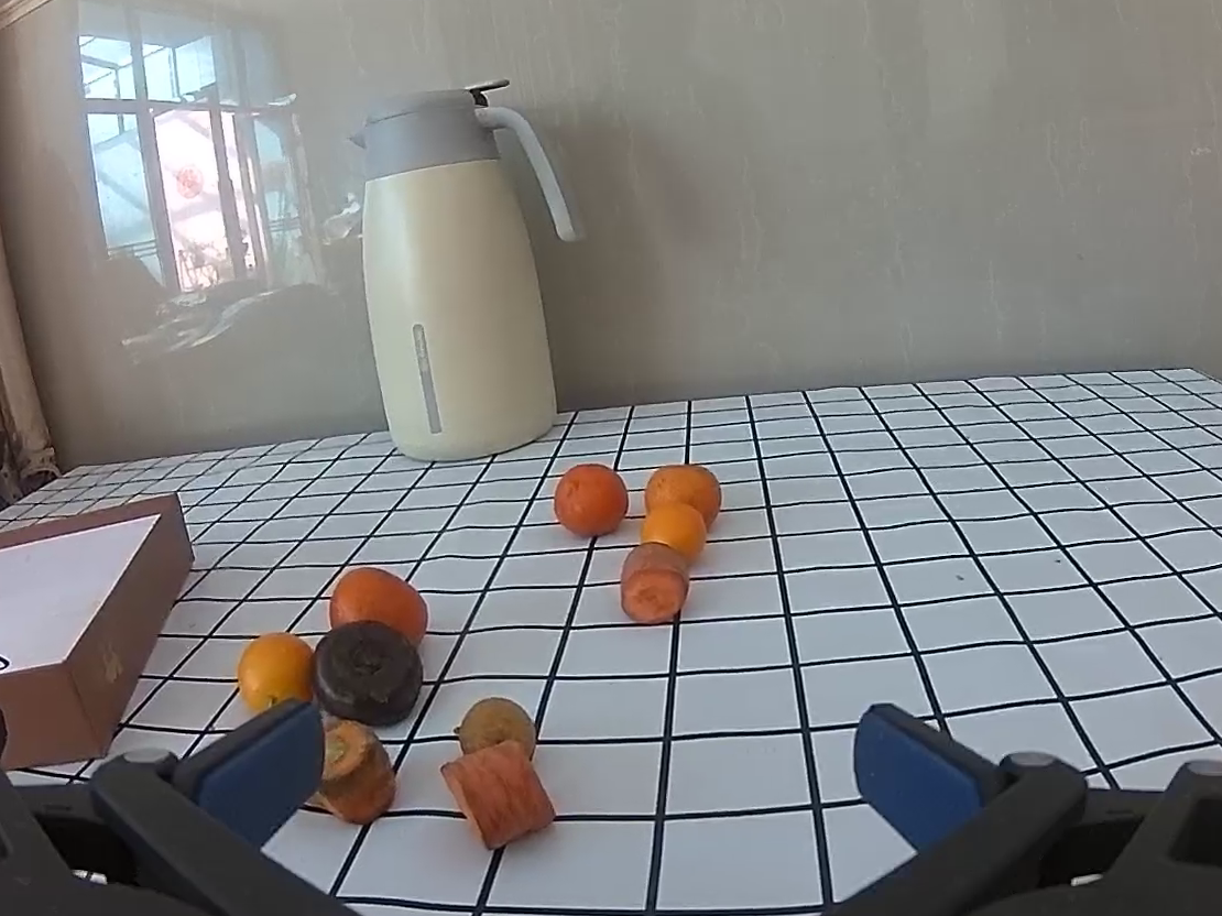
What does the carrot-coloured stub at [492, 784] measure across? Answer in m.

0.024 m

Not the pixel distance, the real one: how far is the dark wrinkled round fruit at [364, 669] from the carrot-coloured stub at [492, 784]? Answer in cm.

9.0 cm

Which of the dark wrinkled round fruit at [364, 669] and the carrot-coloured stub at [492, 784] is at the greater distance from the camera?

the dark wrinkled round fruit

